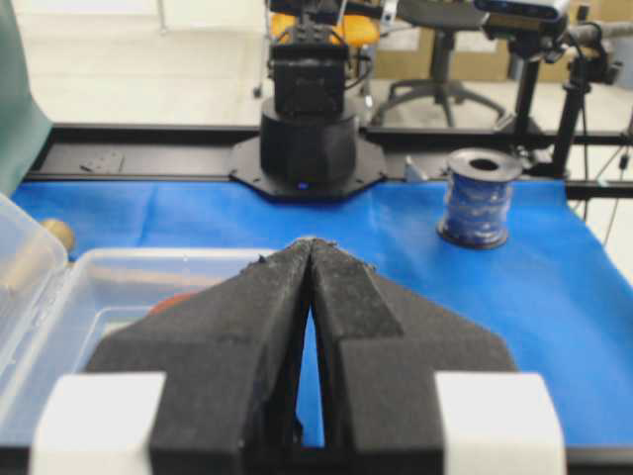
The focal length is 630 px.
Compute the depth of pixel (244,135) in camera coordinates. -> roughly 87.1 centimetres
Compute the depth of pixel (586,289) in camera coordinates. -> roughly 57.2 centimetres
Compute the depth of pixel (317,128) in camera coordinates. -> roughly 68.2 centimetres
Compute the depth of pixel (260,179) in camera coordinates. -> roughly 73.9 centimetres
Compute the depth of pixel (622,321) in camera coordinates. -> roughly 10.0 centimetres
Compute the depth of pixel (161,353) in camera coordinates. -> roughly 6.3 centimetres
